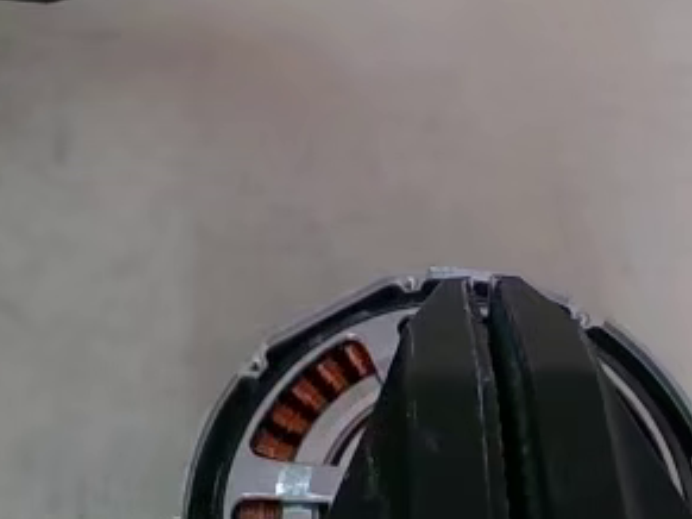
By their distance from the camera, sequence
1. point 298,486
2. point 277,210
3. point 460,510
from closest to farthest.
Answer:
point 460,510, point 298,486, point 277,210

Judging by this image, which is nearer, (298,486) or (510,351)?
(510,351)

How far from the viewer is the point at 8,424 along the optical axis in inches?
7.82

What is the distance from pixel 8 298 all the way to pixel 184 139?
57 mm

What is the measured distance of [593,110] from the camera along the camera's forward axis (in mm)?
235

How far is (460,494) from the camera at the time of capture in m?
0.068

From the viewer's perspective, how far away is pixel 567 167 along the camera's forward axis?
226 millimetres

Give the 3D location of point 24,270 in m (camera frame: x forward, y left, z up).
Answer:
(0.219, 0.074, -0.002)

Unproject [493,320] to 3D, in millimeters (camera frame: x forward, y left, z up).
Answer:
(90, -14, -6)

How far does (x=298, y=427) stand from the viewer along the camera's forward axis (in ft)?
0.499

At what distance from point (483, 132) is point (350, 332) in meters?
0.097

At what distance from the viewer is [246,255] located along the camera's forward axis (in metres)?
0.218

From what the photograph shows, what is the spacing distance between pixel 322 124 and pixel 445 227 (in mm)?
43

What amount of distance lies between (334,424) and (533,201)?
3.63 inches

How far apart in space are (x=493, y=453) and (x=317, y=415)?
8.4cm

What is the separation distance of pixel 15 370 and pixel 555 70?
15.1 cm

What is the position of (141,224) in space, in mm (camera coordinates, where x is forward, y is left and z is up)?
(224, 48, 8)

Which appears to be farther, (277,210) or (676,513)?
(277,210)

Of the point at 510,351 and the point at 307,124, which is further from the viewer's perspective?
the point at 307,124

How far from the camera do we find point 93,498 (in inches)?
7.48

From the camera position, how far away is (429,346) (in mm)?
81

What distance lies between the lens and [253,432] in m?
0.151

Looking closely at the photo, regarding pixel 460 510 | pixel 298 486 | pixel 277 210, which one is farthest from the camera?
pixel 277 210
